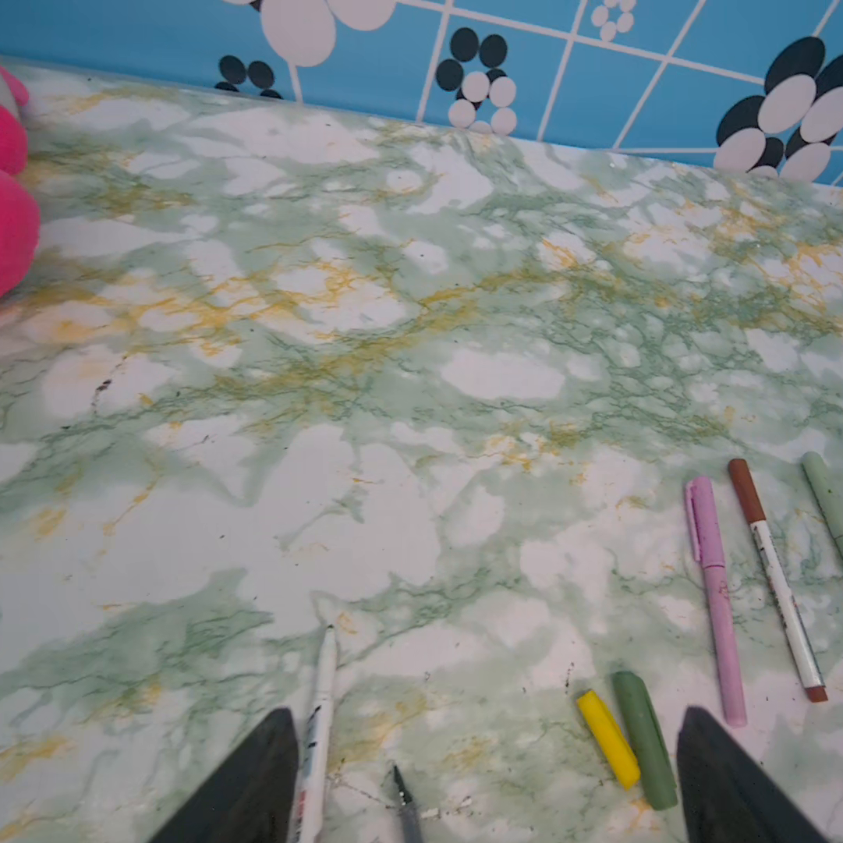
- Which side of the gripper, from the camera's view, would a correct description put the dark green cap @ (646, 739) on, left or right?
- Right
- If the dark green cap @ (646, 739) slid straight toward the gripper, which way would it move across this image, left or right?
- Left
